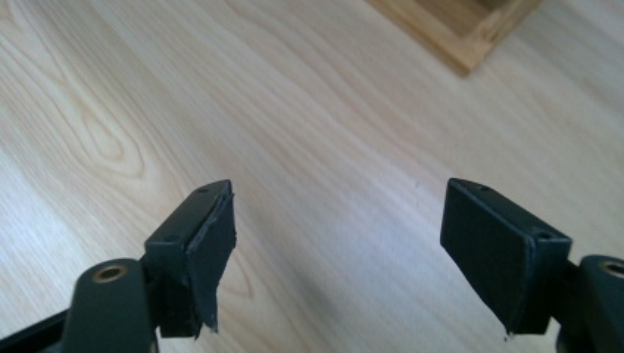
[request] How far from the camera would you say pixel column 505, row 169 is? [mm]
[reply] 196 mm
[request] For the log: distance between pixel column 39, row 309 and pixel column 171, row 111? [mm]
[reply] 103 mm
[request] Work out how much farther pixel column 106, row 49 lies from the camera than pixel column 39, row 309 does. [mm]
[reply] 53 mm
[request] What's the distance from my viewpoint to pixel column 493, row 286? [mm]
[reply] 78 mm
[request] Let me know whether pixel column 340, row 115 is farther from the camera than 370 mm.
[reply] nope
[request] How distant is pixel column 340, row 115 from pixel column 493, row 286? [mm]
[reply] 131 mm
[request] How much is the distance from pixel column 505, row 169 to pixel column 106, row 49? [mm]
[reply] 244 mm
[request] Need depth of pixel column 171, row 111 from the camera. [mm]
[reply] 169 mm
